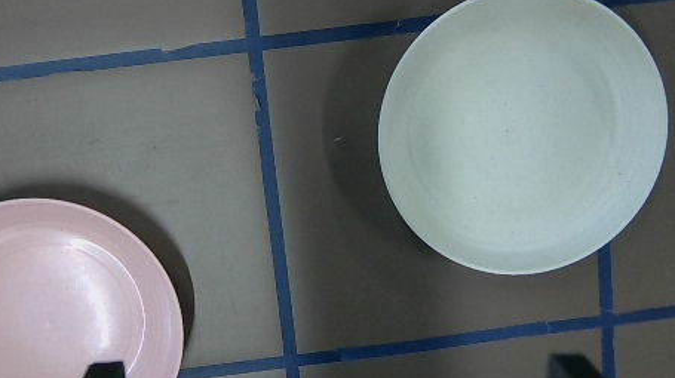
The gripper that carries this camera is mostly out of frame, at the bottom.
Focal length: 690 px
how much do we shift the wrist sideways to center the fingers on the pink plate at pixel x=34, y=288
Give it in inches.
left: 7.6 inches
Measure how far the white plate at pixel x=522, y=113 sits above or below the gripper's centerline in the wrist view. Give it in inches.
up: 1.2 inches
The white plate at pixel x=522, y=113 — how far ahead of the fingertips along the approach axis (inches)?
13.3 inches
how far left-right is the white plate at pixel x=522, y=113 relative to the hand
Give it in inches.
right: 6.3 inches
